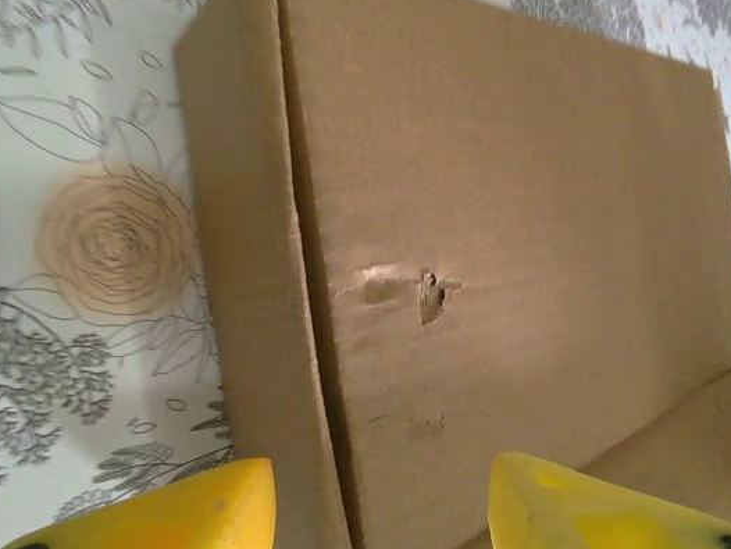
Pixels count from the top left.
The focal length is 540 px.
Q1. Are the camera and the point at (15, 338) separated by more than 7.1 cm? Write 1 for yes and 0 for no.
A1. 1

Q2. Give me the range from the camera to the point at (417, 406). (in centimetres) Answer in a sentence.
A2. From the look of it, the point at (417, 406) is 14 cm from the camera.

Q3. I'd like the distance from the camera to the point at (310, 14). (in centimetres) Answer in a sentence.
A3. The estimated depth of the point at (310, 14) from the camera is 13 cm.

